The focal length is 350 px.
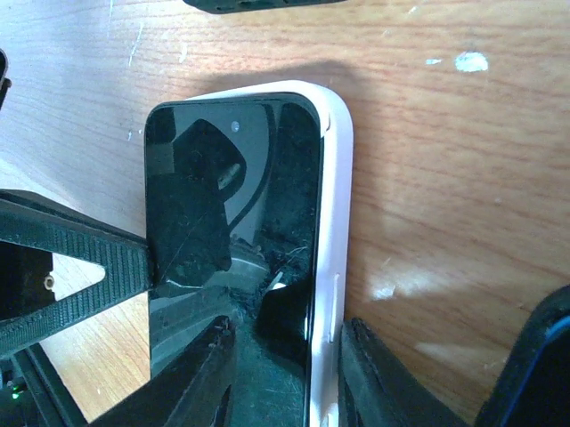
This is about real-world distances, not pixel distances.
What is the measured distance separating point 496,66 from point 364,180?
0.037 metres

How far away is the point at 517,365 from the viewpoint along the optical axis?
0.062 metres

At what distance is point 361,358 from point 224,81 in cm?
9.6

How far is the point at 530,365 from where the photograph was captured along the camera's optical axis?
6.0 centimetres

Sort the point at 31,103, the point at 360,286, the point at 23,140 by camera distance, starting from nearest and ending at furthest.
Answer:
1. the point at 360,286
2. the point at 31,103
3. the point at 23,140

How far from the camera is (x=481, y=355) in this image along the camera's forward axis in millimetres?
75

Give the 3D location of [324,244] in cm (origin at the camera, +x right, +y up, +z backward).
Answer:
(1.0, -0.8, -8.5)

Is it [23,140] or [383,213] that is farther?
[23,140]

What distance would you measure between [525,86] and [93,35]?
19.7cm

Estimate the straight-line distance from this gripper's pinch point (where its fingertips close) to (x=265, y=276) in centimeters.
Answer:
1.6

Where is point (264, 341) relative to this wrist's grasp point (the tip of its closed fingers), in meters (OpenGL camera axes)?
(-0.007, -0.004, -0.003)

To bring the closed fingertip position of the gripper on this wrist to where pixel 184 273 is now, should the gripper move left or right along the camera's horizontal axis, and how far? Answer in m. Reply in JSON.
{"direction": "left", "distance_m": 0.036}

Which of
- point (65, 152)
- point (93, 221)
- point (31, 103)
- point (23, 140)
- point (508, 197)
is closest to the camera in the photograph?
point (508, 197)

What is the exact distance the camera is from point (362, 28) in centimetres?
8.5

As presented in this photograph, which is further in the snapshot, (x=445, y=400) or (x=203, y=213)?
(x=203, y=213)

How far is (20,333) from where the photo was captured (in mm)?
114

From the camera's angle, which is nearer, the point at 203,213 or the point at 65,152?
the point at 203,213

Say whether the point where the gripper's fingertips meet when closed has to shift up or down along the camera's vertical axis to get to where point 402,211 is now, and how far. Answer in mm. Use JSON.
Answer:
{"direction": "up", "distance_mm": 33}

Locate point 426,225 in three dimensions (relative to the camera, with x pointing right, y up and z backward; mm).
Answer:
(33, -3, -81)

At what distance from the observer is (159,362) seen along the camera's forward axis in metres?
0.132

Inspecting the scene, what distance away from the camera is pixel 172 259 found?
12.2 cm

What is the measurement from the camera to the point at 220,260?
0.352 ft

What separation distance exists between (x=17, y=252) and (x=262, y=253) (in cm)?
10.9

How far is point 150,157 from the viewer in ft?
0.398

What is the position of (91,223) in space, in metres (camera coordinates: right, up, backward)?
(-0.075, -0.005, -0.134)
